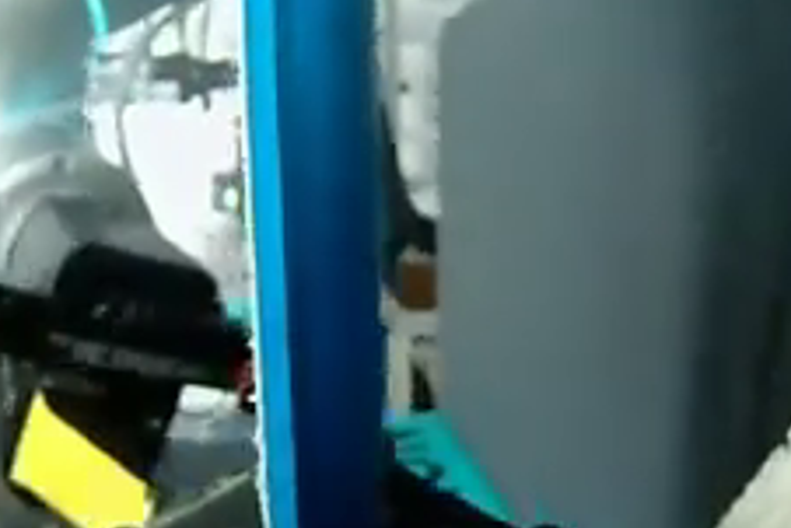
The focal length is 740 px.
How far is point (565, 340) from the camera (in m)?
0.392
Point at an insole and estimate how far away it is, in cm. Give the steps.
Pixel: (302, 323)
Opposite edges: (261, 386), (383, 382)
Size in pixels = √((383 - 261)² + (386 - 382)²) = 122 px
True size ≈ 1.3 cm
Depth = focal length · true size / size in pixels = 740 · 1.3 / 122 = 7.9 cm
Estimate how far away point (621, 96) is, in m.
0.322
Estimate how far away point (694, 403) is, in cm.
25.6
